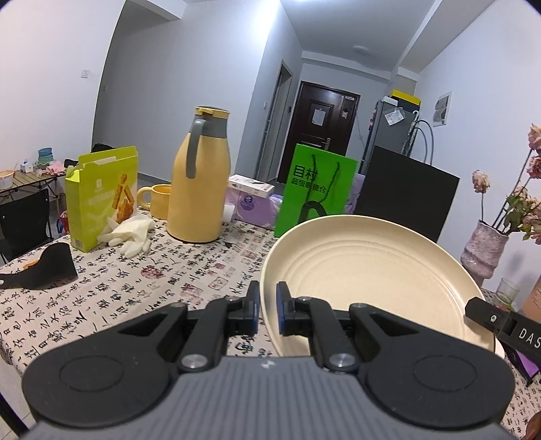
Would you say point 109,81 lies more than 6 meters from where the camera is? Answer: Nope
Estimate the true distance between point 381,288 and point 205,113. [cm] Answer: 49.2 centimeters
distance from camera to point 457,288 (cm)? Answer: 18.2 centimeters
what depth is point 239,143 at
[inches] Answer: 114.3 inches
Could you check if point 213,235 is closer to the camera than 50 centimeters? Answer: Nope
